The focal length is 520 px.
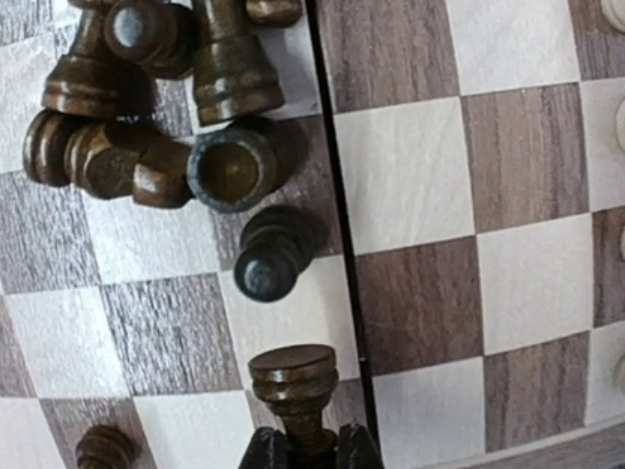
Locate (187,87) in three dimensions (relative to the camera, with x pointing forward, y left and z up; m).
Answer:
(0.104, 0.027, 0.031)

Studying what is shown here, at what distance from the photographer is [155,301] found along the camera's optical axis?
4.57 inches

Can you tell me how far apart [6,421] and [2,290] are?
4.3 centimetres

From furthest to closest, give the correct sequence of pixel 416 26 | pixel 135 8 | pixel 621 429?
pixel 621 429 → pixel 416 26 → pixel 135 8

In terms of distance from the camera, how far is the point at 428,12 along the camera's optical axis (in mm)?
100

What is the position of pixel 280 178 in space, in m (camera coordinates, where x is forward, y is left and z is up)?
(0.098, 0.006, 0.011)

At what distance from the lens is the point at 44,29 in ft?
0.334

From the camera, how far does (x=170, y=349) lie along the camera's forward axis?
0.390 ft

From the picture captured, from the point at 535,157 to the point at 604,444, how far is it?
8.8 centimetres

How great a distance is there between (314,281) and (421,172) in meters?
0.033

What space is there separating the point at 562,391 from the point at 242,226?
0.092 m

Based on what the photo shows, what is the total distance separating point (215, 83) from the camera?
0.289 ft

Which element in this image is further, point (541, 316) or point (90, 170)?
point (541, 316)

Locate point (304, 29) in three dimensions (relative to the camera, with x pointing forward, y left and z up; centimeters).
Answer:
(10.1, 0.2, 4.2)

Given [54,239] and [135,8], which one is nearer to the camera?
[135,8]

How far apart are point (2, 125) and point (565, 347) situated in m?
0.150

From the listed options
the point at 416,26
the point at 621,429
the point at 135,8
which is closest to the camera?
the point at 135,8

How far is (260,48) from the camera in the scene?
92 mm

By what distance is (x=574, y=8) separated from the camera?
0.325ft

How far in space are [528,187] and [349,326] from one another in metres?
0.051

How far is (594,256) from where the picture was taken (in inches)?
4.42

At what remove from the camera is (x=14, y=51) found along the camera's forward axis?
0.103m
